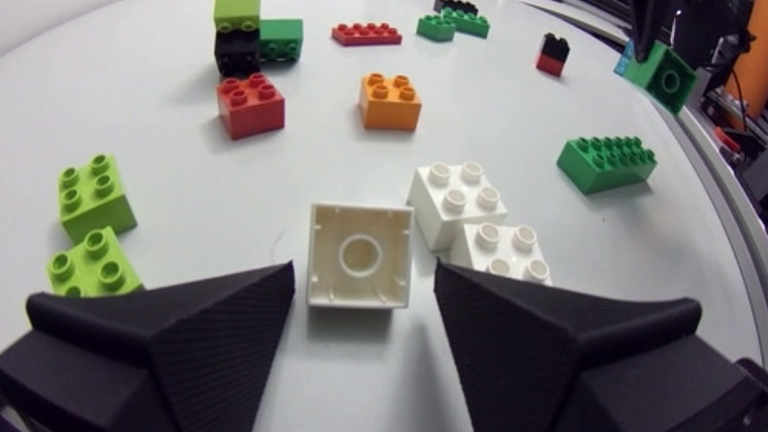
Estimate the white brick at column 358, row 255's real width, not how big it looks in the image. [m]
About 0.031 m
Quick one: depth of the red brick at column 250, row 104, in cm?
About 17.2 cm
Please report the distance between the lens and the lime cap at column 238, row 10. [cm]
About 20.0 cm
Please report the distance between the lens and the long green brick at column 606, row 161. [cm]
About 18.1 cm
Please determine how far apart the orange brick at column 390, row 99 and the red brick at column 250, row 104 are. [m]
About 0.077 m
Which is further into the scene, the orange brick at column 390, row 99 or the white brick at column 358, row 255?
The orange brick
